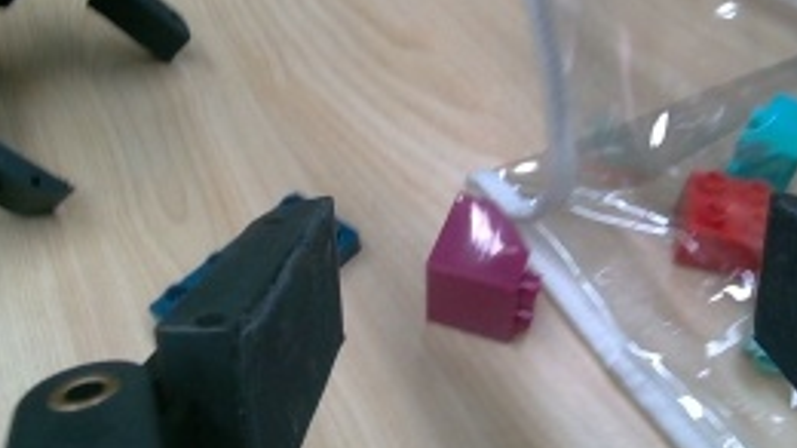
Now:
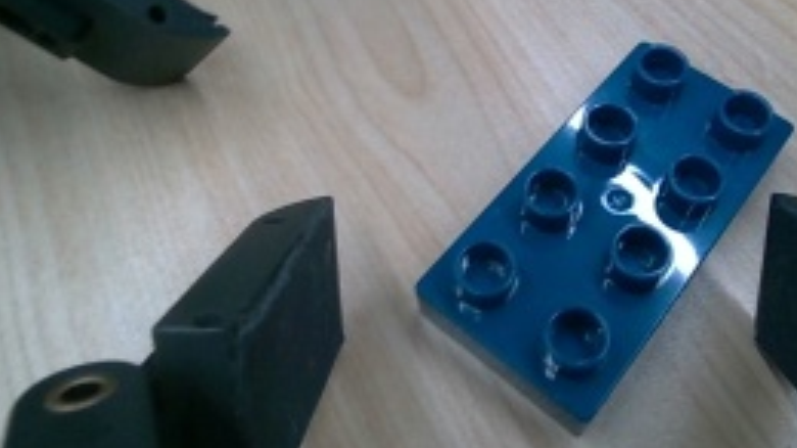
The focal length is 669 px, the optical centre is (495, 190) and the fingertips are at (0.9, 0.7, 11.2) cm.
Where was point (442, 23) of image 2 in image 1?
[203, 182]
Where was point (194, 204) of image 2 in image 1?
[47, 276]
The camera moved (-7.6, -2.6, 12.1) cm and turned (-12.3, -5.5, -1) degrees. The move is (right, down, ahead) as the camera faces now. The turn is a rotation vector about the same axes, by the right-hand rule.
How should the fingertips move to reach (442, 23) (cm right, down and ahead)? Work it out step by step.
Match in image 1: (203, 182)
Lens distortion: small
Corrected for the turn = (203, 182) rotated by (12.3, 5.5, 1) degrees = (272, 34)
Parallax in x = 272 − 442 = -170 px
Pixels from centre = 272 − 495 = -223 px
Depth = (focal length × move right − pixels from centre × move ahead) ÷ parallax = (669 × (-7.6) − (-223) × 12.1) ÷ (-170) = (-5084.4 − (-2698.3)) ÷ (-170) = -2386.1 ÷ (-170) = 14.0 cm
Right of the camera = (x − centre x) × depth ÷ focal length = (442 − 495) × 14.0 ÷ 669 = -1.1 cm
Down from the camera = (y − centre y) × depth ÷ focal length = (23 − 190) × 14.0 ÷ 669 = -3.5 cm
From the fingertips = (right, down, depth) − fingertips = (-1.1, -3.5, 14.0) − (0.9, 0.7, 11.2) = (-2.0, -4.2, 2.8) cm
Is that point where the fingertips would close? no
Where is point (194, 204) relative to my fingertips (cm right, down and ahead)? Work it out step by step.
Match in image 1: (47, 276)
Lens distortion: small
Corrected for the turn = (47, 276) rotated by (12.3, 5.5, 1) degrees = (136, 124)
Parallax in y = 124 − 204 = -80 px
Pixels from centre = 124 − 190 = -66 px
Depth = (focal length × move down − pixels from centre × move ahead) ÷ parallax = (669 × (-2.6) − (-66) × 12.1) ÷ (-80) = (-1739.4 − (-798.6)) ÷ (-80) = -940.8 ÷ (-80) = 11.8 cm
Right of the camera = (x − centre x) × depth ÷ focal length = (194 − 495) × 11.8 ÷ 669 = -5.3 cm
Down from the camera = (y − centre y) × depth ÷ focal length = (204 − 190) × 11.8 ÷ 669 = 0.2 cm
From the fingertips = (right, down, depth) − fingertips = (-5.3, 0.2, 11.8) − (0.9, 0.7, 11.2) = (-6.2, -0.5, 0.6) cm
Is that point where the fingertips would close? no
